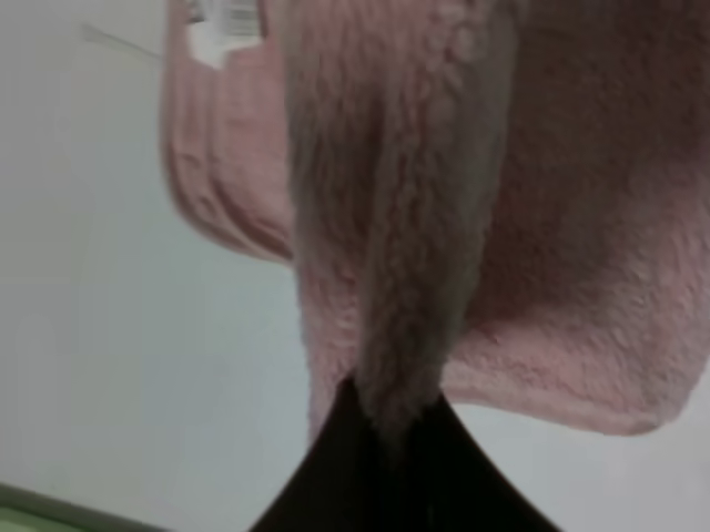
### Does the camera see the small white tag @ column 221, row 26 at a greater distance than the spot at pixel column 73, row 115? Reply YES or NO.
NO

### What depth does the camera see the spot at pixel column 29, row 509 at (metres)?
Roughly 0.343 metres from the viewpoint.

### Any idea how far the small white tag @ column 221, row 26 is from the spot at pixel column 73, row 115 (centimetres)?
approx 7.3 centimetres

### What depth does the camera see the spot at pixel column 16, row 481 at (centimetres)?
That's 34.5 centimetres.

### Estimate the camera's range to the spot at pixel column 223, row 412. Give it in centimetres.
Roughly 27.4 centimetres.

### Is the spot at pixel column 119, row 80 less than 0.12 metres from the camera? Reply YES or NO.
NO

